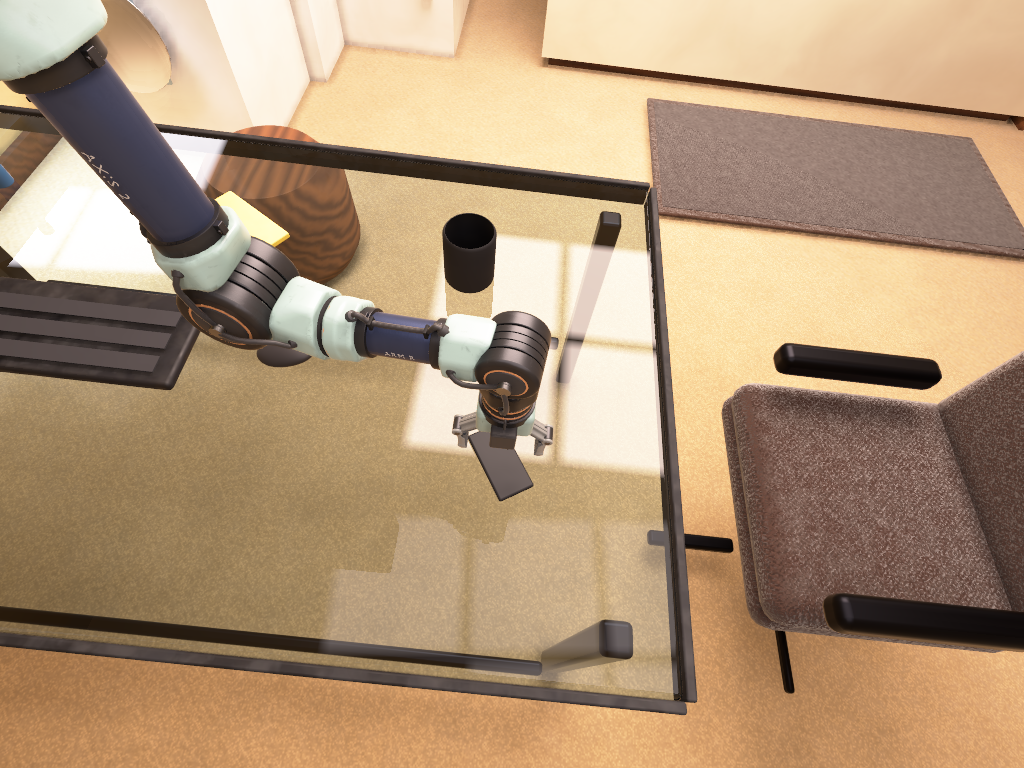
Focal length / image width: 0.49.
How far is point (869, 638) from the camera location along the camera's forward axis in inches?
39.92

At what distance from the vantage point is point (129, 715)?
123.2cm

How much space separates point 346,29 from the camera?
2652 millimetres

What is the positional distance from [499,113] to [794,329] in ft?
5.44

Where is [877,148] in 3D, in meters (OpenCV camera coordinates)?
(1.776, -1.144, 2.548)

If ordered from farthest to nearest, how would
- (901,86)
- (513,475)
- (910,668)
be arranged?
(901,86)
(910,668)
(513,475)

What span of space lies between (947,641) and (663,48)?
8.937ft

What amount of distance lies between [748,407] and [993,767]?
1136mm

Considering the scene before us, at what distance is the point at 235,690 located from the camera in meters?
1.27

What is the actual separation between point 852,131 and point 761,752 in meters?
2.75

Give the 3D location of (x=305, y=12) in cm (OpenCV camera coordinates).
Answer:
(-89.7, -161.3, 227.7)

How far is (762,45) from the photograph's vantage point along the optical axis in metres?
2.55

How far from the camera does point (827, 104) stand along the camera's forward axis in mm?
2764

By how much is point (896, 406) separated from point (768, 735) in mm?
864

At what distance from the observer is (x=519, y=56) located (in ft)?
9.12

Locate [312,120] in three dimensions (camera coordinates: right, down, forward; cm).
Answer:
(-90.8, -119.9, 238.6)

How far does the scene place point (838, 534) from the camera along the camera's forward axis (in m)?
1.02

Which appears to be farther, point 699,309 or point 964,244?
point 964,244

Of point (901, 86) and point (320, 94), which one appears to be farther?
point (901, 86)

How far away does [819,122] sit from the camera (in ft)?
8.61

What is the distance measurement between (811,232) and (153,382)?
2395 mm

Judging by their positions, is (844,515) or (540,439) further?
(844,515)

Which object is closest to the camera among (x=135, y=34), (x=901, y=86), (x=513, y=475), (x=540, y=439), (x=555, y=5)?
(x=540, y=439)
